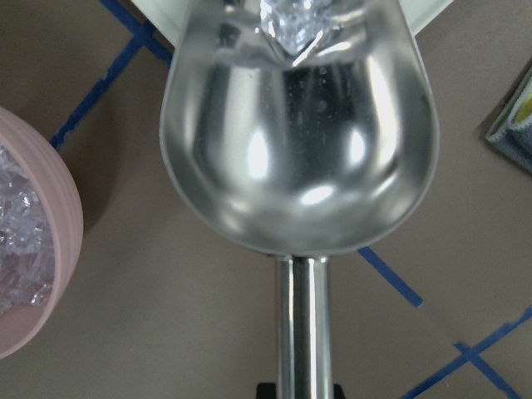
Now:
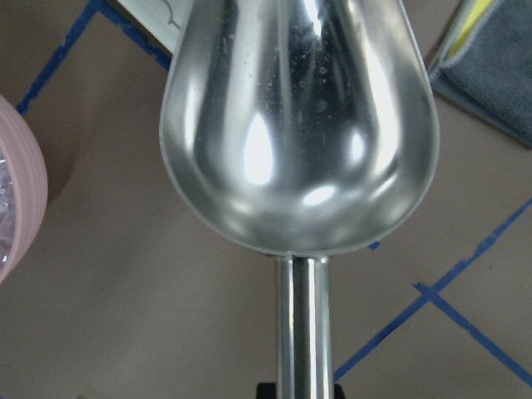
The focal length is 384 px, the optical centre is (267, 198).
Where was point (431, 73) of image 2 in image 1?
[495, 132]
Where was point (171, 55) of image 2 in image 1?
hidden
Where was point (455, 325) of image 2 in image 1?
[493, 387]
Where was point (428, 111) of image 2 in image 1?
on the gripper
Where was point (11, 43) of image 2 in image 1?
[49, 73]
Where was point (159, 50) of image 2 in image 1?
hidden
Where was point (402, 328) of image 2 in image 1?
[438, 387]
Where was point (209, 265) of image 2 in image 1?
[240, 310]
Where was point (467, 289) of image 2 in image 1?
[510, 352]
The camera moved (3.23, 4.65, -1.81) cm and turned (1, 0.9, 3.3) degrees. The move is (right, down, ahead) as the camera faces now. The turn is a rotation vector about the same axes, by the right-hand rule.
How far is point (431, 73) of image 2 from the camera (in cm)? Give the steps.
Same point in image 1: (495, 132)
Lens distortion: small
Corrected for the turn = (495, 132) rotated by (-1, -0.9, -3.3) degrees = (482, 127)
Shift in y = 127 - 73 = 54 px
Pixels from centre = 127 - 198 = -71 px
Depth = (focal length * move down - pixels from centre * move ahead) / shift = (384 * 4.65 - (-71) * (-1.81)) / 54 = (1785.6 - 128.51) / 54 = 1657.09 / 54 = 30.7 cm
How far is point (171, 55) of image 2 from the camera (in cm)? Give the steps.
Same point in image 1: hidden, so can't triangulate
Depth ~ 32.1 cm
